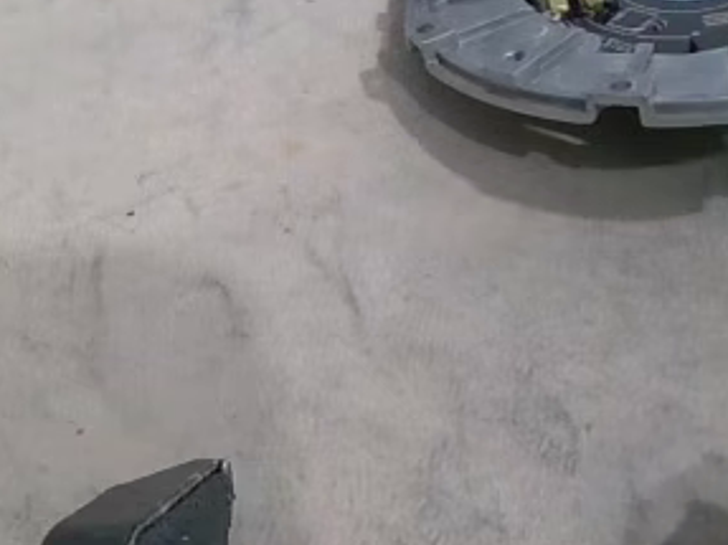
Euclidean distance the spot at pixel 658,100 to the spot at pixel 8,176 (centimeters): 9.0
front-most of the spot at pixel 138,176, the spot at pixel 407,373: spot at pixel 407,373
the spot at pixel 528,8 behind the spot at pixel 483,376 (depth) (centimeters): 3.8
real distance the spot at pixel 483,376 to the spot at pixel 407,373 (centimeters): 0.9
